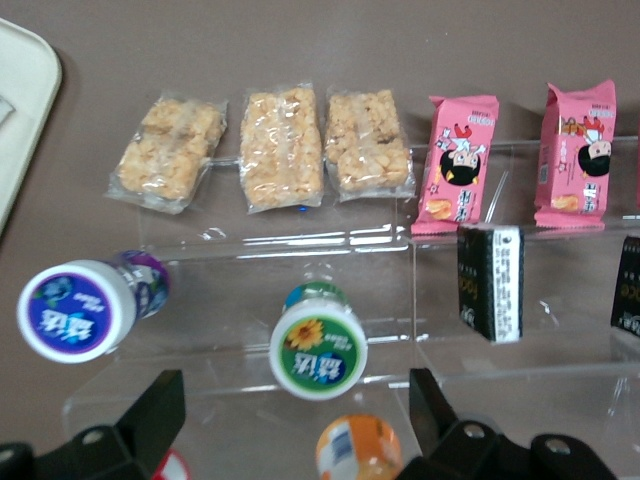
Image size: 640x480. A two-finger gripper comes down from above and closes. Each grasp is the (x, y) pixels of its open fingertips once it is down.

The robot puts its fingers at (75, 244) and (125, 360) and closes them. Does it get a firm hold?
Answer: Yes

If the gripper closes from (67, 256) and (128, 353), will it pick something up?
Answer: Yes

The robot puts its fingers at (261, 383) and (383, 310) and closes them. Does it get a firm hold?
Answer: Yes

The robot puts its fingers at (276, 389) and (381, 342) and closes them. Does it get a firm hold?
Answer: Yes

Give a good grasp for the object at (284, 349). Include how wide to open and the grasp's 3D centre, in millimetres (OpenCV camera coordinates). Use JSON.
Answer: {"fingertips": [[257, 340], [376, 334]], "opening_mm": 75, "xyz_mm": [-4, 61, 243]}

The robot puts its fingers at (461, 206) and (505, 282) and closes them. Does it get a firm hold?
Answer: No

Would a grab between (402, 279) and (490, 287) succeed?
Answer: No

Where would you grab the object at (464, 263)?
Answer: [[432, 285], [535, 261]]

